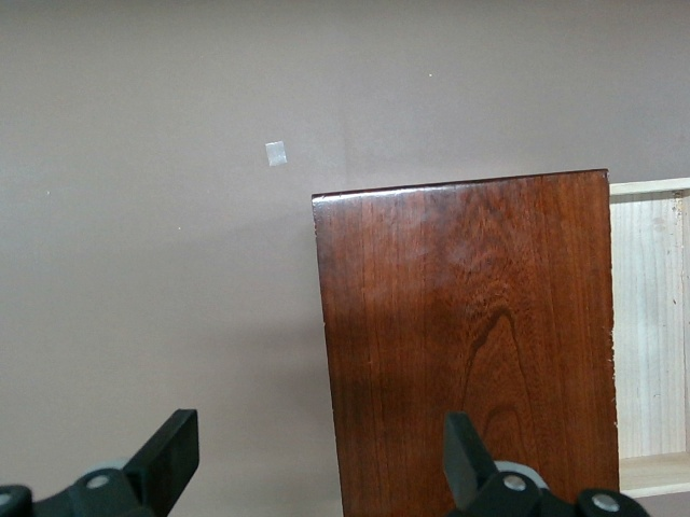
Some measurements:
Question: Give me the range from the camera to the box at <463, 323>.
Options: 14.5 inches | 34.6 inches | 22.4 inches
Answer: 14.5 inches

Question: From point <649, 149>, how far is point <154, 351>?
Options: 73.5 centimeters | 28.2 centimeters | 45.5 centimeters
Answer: 73.5 centimeters

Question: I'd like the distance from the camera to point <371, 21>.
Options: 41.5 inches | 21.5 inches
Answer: 21.5 inches

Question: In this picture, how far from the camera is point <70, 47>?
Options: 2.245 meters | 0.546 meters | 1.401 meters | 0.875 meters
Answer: 0.546 meters

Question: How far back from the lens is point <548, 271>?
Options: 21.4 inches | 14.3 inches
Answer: 14.3 inches

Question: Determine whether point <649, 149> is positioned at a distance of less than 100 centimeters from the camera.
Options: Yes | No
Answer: Yes

